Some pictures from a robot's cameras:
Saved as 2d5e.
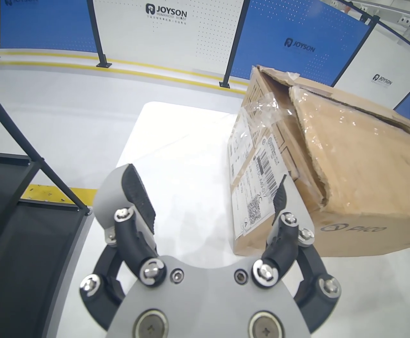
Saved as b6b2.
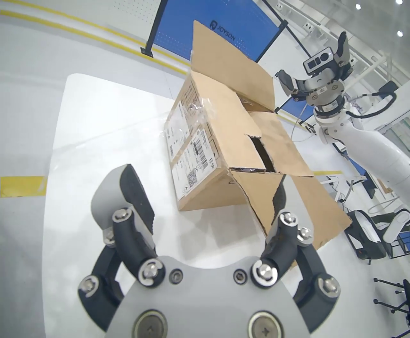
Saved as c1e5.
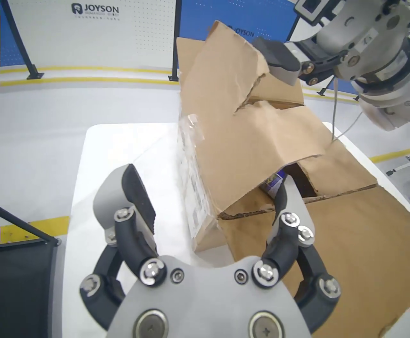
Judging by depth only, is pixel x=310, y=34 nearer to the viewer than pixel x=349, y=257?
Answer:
nope
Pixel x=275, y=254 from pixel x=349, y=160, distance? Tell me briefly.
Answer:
Close to 307 millimeters.
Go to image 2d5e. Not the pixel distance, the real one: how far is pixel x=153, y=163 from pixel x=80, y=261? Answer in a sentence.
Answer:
It comes to 173 millimeters.
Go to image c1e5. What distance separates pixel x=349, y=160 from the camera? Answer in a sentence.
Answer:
It's about 268 millimeters away.
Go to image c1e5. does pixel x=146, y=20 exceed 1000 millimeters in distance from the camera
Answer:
yep
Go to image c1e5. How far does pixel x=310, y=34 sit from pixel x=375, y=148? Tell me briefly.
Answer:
Looks like 1837 millimeters.
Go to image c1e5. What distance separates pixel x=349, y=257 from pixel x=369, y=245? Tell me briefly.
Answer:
38 millimeters
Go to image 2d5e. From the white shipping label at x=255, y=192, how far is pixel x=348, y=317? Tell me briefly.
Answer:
approx 231 millimeters
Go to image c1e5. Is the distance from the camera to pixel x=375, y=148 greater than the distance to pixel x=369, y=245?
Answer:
yep
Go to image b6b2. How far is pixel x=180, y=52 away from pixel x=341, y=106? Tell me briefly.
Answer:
approx 2179 millimeters
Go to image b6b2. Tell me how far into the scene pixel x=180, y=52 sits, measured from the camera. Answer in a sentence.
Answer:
The depth is 1897 millimeters.
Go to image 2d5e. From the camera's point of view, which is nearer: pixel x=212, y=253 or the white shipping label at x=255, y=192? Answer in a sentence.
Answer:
The closer one is the white shipping label at x=255, y=192.
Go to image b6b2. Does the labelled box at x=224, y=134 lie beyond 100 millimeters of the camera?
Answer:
yep
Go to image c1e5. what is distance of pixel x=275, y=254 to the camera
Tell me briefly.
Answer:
67 millimeters or so.
